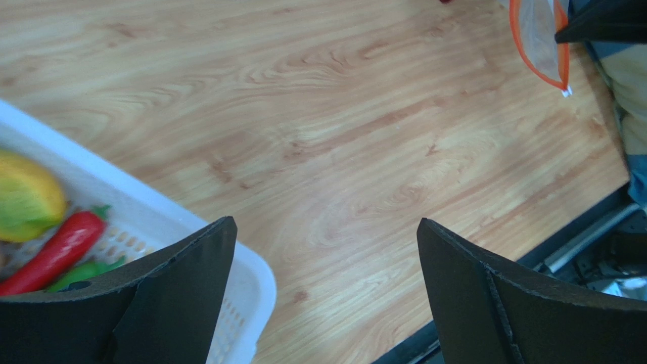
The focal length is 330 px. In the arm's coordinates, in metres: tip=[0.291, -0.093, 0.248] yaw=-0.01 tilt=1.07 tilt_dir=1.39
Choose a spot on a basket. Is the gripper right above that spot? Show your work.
Basket: pixel (243, 261)
Spot straight below the gripper: (266, 234)
Offset right in the picture ≈ -0.030 m
Offset up in the picture ≈ -0.023 m
Picture right, in the arm's axes = (cos(yaw), sin(yaw)) = (cos(-0.01), sin(-0.01)) = (1.000, -0.010)
Picture up, in the arm's axes = (-sin(yaw), cos(yaw)) = (0.010, 1.000)
Move = offset right * picture right + offset up * picture up = -0.030 * (1.000, -0.010) + (-0.023) * (0.010, 1.000) = (-0.030, -0.023) m
Goal = tip + move = (0.291, -0.093) + (-0.030, -0.023) = (0.261, -0.116) m
Distance to move = sqrt((-0.030)^2 + (-0.023)^2) = 0.038 m
Lined up (within 0.02 m)? 0.038 >= 0.02, so no
